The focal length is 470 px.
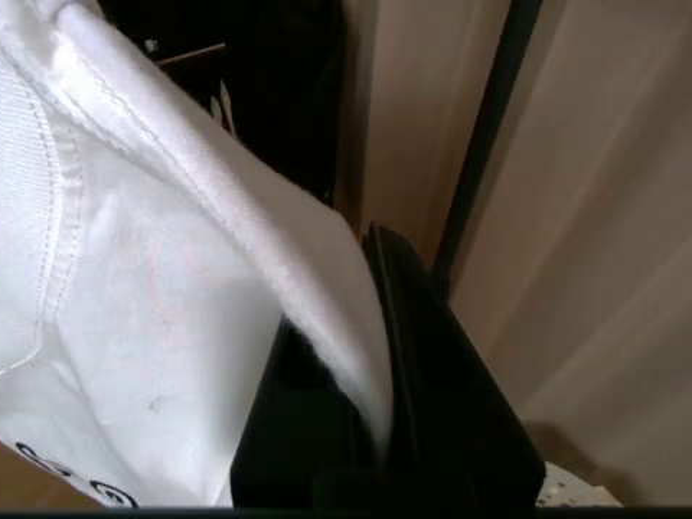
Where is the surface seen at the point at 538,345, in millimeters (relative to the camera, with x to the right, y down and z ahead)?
(364, 163, 906)

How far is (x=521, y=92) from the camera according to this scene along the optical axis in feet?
1.966

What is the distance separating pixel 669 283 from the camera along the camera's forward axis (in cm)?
67.5

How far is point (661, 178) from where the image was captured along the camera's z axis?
58.2cm

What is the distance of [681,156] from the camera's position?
55.3cm

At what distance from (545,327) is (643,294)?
0.189 metres

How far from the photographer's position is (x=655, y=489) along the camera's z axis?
97.3cm

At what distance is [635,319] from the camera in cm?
74.9

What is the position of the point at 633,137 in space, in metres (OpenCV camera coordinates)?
(0.339, -0.144, 0.566)

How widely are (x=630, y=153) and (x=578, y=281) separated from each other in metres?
0.239

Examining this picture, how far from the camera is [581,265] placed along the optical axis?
733 mm

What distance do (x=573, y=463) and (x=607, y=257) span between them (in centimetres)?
62.4

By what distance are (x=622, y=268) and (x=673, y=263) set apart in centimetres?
6.4

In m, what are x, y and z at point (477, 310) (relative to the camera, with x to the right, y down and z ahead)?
(0.255, 0.100, 0.924)

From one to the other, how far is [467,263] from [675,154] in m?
0.363

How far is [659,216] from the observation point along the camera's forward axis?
61.6 cm

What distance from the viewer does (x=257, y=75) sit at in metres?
0.670

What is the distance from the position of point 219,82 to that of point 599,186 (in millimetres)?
516
